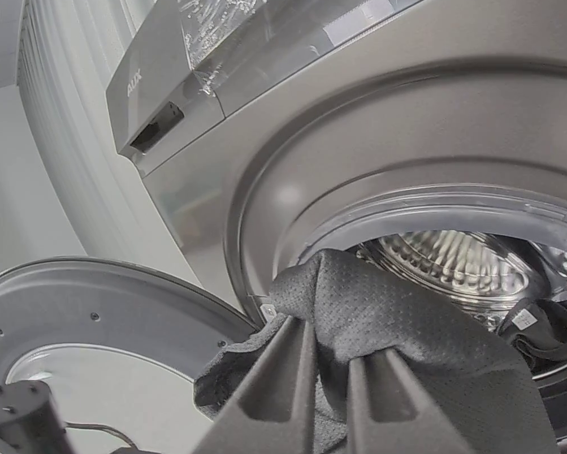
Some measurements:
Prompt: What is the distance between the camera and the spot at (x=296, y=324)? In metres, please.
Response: 0.085

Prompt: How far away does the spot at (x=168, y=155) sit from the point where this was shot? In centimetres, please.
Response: 28.0

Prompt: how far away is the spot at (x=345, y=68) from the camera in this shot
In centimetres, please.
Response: 12.9

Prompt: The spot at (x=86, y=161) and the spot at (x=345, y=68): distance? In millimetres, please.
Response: 2443

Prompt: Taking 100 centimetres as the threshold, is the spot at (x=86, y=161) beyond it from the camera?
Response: Yes.

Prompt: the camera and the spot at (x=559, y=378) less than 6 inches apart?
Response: No.

